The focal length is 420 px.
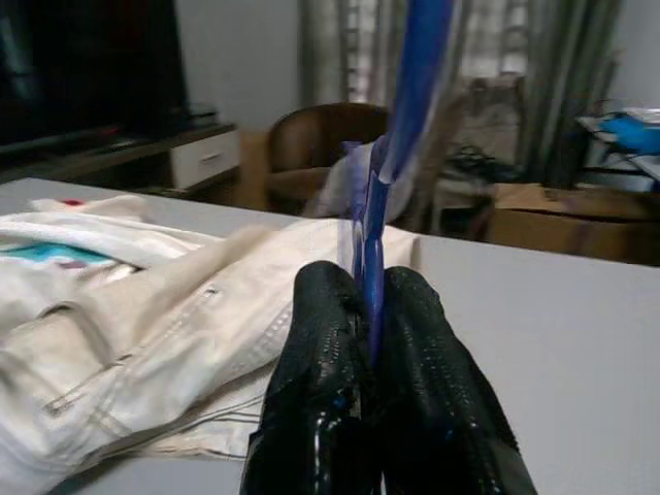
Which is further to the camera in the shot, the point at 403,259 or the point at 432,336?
the point at 403,259

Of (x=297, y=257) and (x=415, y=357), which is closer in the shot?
(x=415, y=357)

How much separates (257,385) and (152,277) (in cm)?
12.8

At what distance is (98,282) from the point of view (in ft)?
1.186

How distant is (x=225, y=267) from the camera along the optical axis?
1.331ft

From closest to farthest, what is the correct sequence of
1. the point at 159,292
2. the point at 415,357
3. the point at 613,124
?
the point at 415,357 → the point at 159,292 → the point at 613,124

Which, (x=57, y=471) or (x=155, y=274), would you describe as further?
(x=155, y=274)

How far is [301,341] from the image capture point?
2.73 inches

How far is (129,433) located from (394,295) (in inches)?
10.30

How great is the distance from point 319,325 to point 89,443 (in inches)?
10.25

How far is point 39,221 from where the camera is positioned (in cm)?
40.7

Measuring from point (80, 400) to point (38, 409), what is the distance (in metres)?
0.023

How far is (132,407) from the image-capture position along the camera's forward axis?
0.271m

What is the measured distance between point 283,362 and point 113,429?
25.3 centimetres

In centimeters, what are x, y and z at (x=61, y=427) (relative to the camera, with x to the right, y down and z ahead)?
(-16.1, 11.1, 25.1)

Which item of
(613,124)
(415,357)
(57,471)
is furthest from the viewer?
(613,124)

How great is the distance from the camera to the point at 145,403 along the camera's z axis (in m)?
0.275

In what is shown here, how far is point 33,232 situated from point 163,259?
11.4cm

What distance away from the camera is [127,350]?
29.3 cm

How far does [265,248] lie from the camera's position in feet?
1.357

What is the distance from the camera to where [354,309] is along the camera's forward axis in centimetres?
7.8

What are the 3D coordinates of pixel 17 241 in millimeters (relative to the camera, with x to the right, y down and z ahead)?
(-282, -1, 377)

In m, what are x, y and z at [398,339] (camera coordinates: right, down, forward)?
(0.012, 0.017, 0.073)
